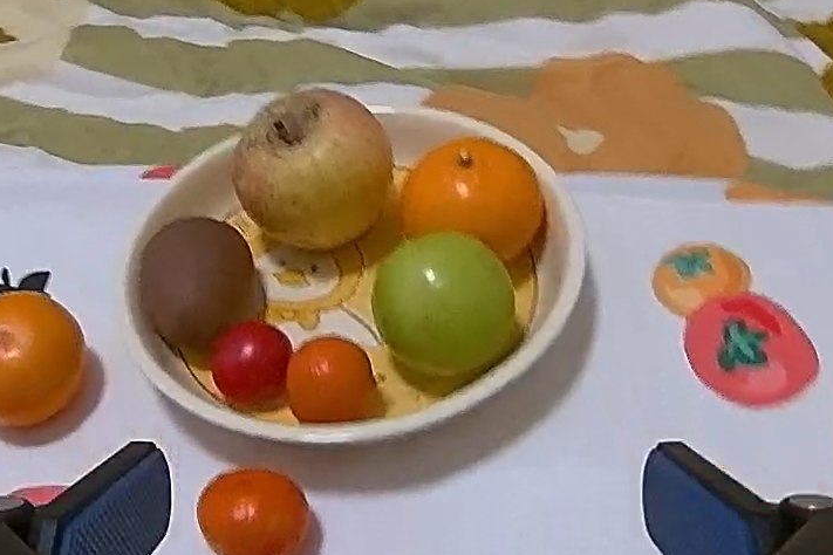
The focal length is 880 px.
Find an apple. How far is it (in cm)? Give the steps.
Position in the image: (312, 170)
Edge pixels: (258, 226), (371, 112)
Size in pixels = sqrt((371 - 258)^2 + (226 - 112)^2) = 161 px
Actual size ≈ 7.0 cm
Distance = focal length * actual size / size in pixels = 880 * 7.0 / 161 = 38.3 cm
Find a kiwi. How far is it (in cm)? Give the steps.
Position in the image: (200, 286)
Edge pixels: (144, 312), (249, 247)
Size in pixels = sqrt((249 - 144)^2 + (312 - 247)^2) = 123 px
Actual size ≈ 5.3 cm
Distance = focal length * actual size / size in pixels = 880 * 5.3 / 123 = 37.9 cm
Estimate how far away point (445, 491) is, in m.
0.32
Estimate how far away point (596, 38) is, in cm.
82.3
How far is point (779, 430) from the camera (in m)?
0.32
